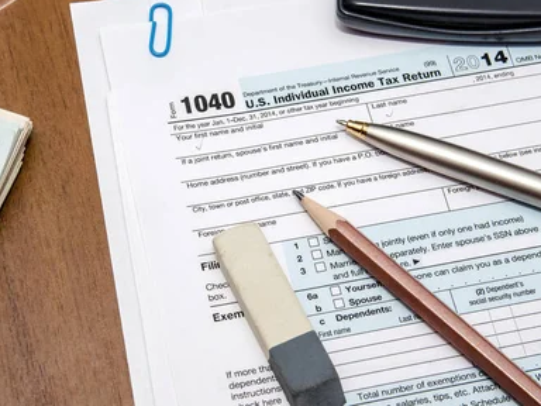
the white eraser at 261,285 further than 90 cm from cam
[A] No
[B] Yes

A

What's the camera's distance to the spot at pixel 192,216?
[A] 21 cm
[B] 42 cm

B

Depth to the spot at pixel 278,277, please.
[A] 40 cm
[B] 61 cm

A

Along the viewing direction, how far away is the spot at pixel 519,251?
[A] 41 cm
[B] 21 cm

A

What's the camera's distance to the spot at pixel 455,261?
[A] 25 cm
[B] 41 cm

B

